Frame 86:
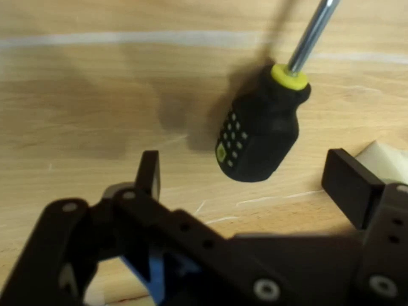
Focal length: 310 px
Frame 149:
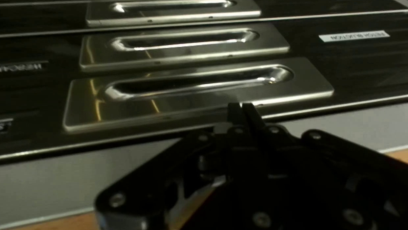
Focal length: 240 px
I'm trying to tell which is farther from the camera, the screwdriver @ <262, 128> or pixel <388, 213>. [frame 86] The screwdriver @ <262, 128>, it's more distant.
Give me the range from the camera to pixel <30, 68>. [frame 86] About 12.8cm from the camera.
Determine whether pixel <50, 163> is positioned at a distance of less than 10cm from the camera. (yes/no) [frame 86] no
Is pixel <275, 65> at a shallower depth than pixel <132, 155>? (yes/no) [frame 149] no
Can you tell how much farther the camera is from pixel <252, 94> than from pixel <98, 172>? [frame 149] Pixel <252, 94> is 3.6cm farther back.
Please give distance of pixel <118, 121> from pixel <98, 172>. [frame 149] Best guess: 3.3cm.
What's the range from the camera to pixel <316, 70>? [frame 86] Pixel <316, 70> sits about 17.2cm away.
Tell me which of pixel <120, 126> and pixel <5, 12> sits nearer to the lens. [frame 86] Pixel <5, 12>, by the look of it.
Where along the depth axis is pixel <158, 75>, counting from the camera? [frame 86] Its depth is about 14.7cm.
